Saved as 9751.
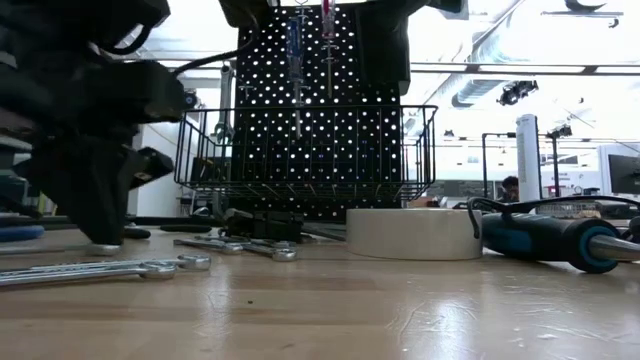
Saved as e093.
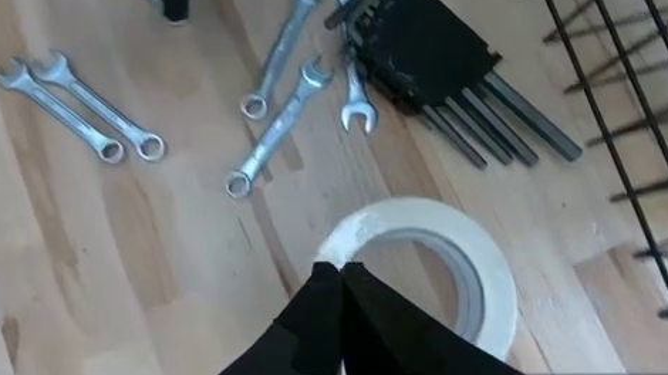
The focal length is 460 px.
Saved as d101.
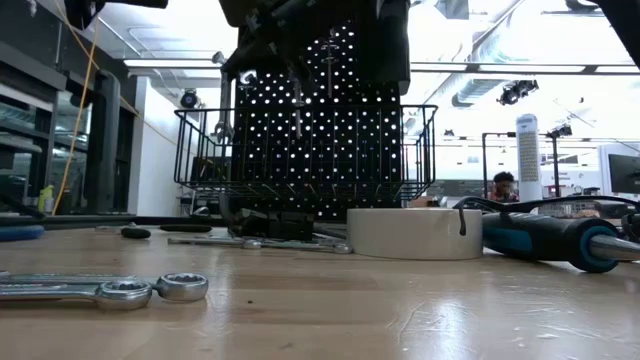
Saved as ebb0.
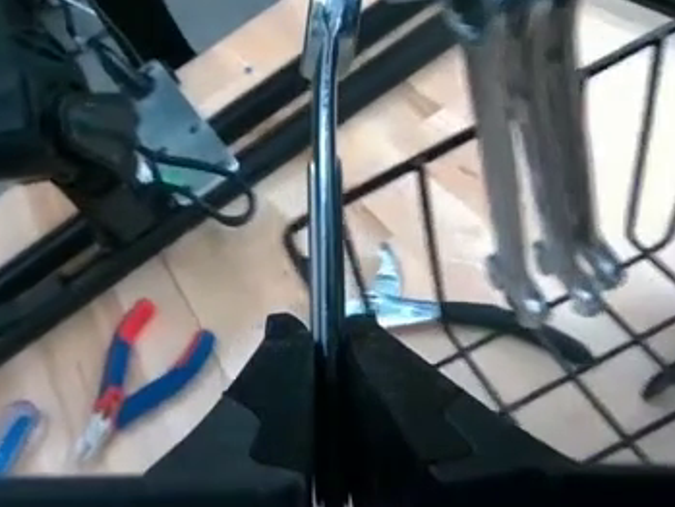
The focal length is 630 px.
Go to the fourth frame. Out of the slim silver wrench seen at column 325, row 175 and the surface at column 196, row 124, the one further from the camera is the surface at column 196, row 124.
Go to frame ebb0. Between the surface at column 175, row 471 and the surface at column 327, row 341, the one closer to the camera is the surface at column 175, row 471.
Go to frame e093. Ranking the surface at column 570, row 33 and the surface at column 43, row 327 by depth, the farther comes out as the surface at column 570, row 33.
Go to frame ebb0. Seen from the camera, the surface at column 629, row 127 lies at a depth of 38.5 centimeters.
